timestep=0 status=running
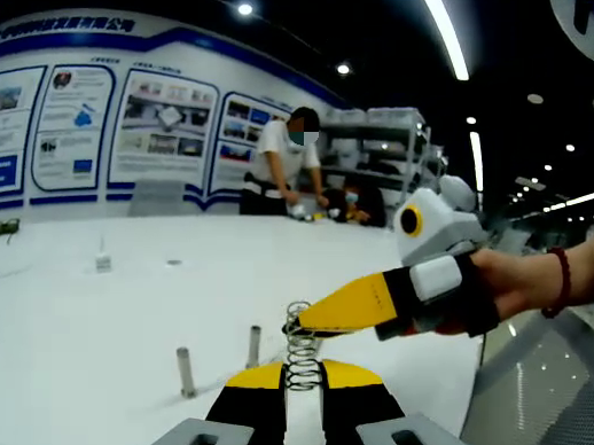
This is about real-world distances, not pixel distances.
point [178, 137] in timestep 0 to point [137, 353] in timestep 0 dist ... 2.2 meters
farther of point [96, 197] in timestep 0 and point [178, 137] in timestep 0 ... point [178, 137] in timestep 0
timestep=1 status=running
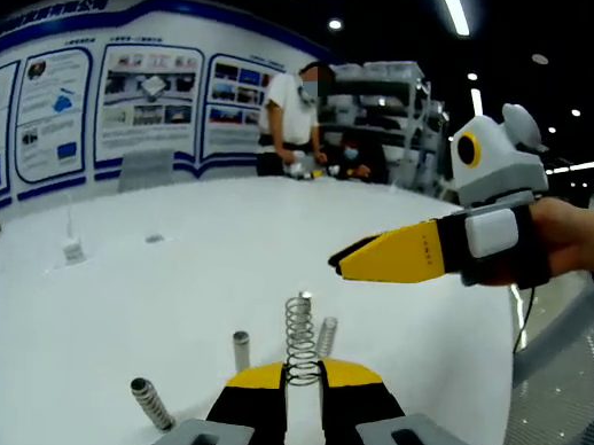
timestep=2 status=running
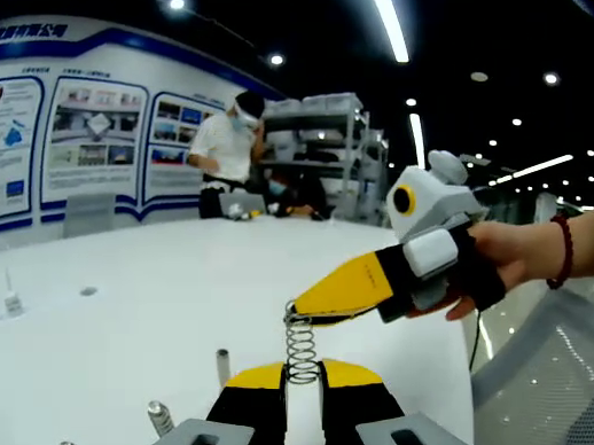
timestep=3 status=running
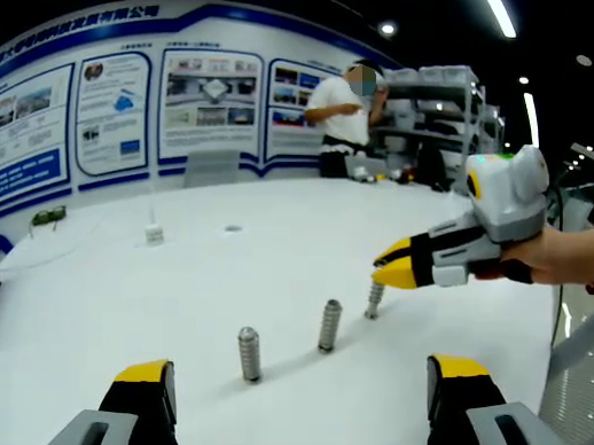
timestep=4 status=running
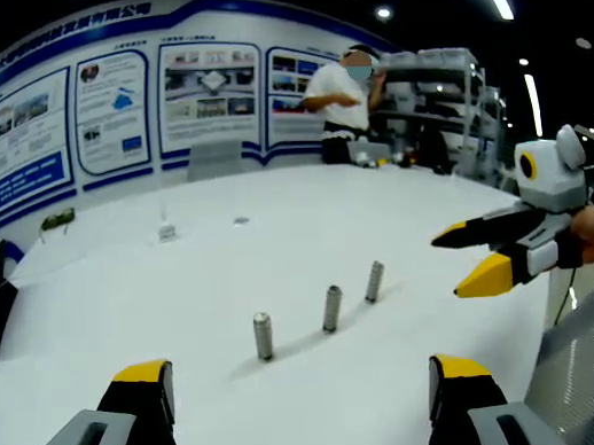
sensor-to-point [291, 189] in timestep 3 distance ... 1.0 meters
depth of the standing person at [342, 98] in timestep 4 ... 1.4 meters
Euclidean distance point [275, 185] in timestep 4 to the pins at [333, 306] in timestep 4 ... 0.7 meters
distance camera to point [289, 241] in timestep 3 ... 0.5 meters
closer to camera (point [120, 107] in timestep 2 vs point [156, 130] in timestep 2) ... point [120, 107] in timestep 2
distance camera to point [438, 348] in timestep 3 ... 0.2 meters
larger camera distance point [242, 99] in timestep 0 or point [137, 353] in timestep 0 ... point [242, 99] in timestep 0
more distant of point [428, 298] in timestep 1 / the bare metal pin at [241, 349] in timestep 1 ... point [428, 298] in timestep 1
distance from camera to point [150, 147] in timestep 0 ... 1.8 meters
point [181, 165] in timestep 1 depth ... 2.1 meters
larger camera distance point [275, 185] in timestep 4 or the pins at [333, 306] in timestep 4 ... point [275, 185] in timestep 4
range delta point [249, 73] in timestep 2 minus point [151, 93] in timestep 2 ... 1.0 meters
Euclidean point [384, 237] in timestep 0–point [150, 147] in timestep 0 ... 2.0 meters
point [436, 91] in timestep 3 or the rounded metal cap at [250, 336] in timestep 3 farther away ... point [436, 91] in timestep 3
